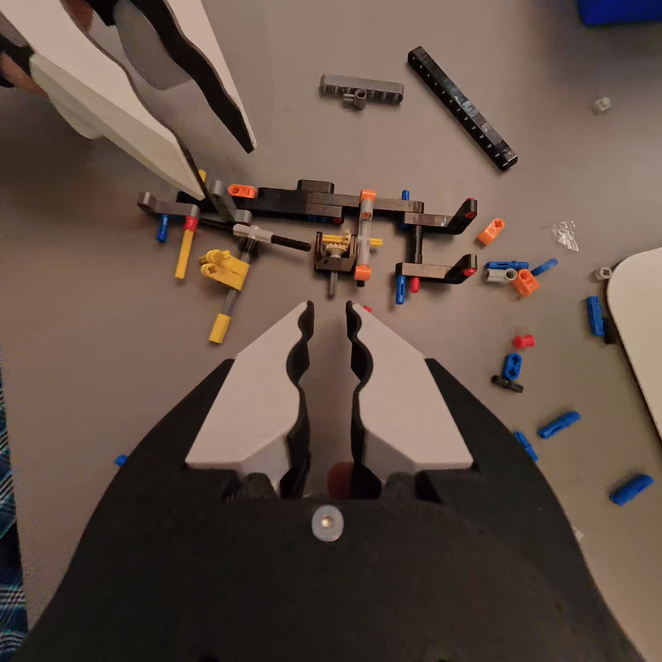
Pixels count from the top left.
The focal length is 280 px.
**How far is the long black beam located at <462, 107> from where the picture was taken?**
About 179 millimetres

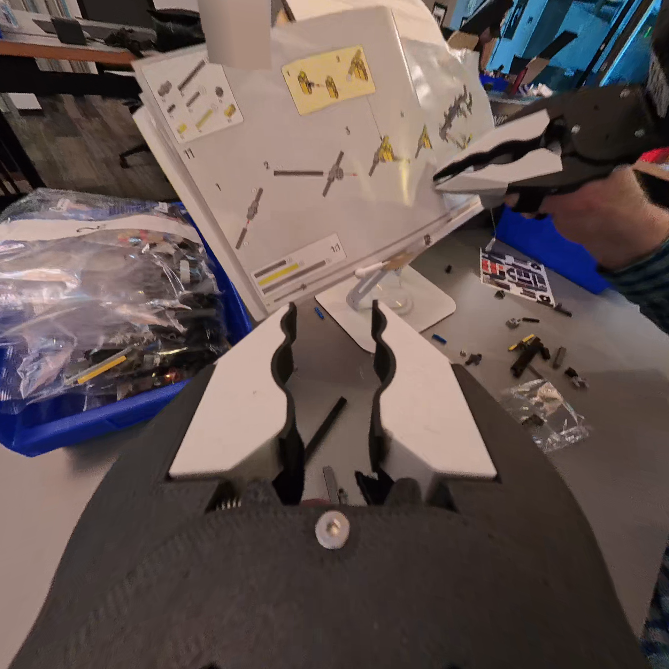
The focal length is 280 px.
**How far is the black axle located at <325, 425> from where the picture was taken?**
About 324 millimetres

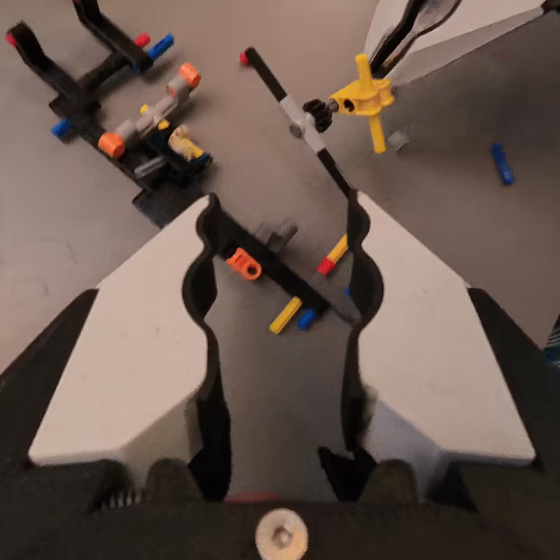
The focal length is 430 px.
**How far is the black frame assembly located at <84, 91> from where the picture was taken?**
About 183 millimetres

